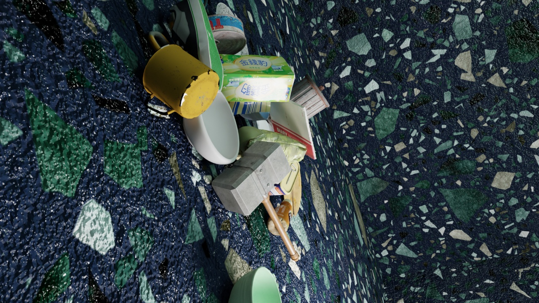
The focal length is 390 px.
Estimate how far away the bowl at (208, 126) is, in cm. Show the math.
Endpoints: (201, 114), (236, 159)
Physical size: about 11.9 cm
Size in the image = sqrt((236 - 201)^2 + (159 - 114)^2) = 57 px
Distance = focal length * physical size / size in the image = 390 * 11.9 / 57 = 81.4 cm
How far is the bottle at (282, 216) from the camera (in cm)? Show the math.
Endpoints: (285, 199), (276, 235)
Physical size: about 10.9 cm
Size in the image = sqrt((285 - 276)^2 + (235 - 199)^2) = 37 px
Distance = focal length * physical size / size in the image = 390 * 10.9 / 37 = 114.9 cm
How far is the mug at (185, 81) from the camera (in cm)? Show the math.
Endpoints: (142, 81), (219, 81)
Physical size: about 13.4 cm
Size in the image = 219 - 142 = 77 px
Distance = focal length * physical size / size in the image = 390 * 13.4 / 77 = 67.9 cm
